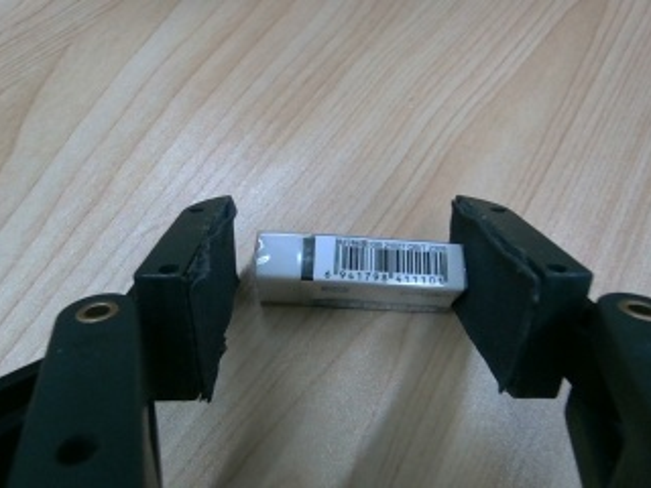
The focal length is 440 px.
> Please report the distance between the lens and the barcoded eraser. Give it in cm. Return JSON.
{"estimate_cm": 8.6}
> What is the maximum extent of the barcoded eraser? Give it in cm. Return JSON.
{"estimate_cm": 4.3}
